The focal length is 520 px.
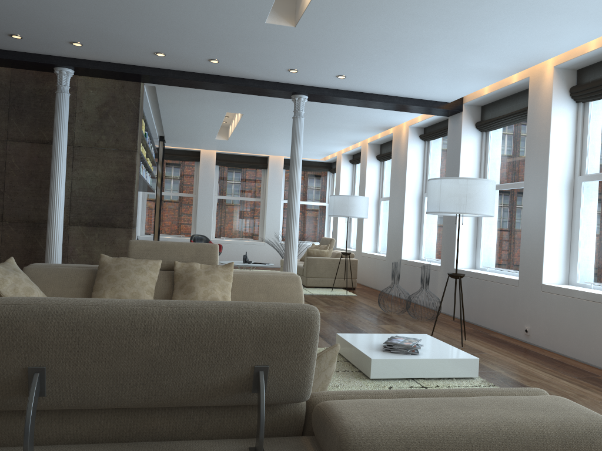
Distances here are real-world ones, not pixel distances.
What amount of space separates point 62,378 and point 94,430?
0.18 metres

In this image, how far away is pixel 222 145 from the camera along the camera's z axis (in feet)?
41.1

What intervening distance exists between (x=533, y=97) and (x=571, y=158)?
32.0 inches

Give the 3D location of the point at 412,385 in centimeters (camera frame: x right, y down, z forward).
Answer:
(81, 117, 379)

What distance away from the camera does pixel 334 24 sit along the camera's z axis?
4.74 m

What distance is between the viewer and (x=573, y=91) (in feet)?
18.2

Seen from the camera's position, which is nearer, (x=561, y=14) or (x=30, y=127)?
(x=561, y=14)

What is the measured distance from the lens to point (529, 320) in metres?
5.71

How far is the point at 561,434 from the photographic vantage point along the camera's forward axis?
1.26m

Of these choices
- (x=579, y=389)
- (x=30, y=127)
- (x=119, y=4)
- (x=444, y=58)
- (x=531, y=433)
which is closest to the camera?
(x=531, y=433)

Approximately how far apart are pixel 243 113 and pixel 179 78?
2332mm

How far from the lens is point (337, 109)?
8102mm

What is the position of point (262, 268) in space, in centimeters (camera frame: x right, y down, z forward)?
(-102, 113, 1378)

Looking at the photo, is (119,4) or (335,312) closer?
(119,4)

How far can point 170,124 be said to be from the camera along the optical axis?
1012cm

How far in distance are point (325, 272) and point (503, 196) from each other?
3.82 metres

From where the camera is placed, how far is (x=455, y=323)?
267 inches

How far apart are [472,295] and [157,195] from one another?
25.5ft

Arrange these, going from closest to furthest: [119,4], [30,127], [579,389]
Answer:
[579,389], [119,4], [30,127]

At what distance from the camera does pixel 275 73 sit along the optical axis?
6.35 metres

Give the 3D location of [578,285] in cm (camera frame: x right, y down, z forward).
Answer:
(292, 63, 548)

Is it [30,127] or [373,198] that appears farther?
[373,198]

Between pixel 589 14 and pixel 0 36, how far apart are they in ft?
18.8
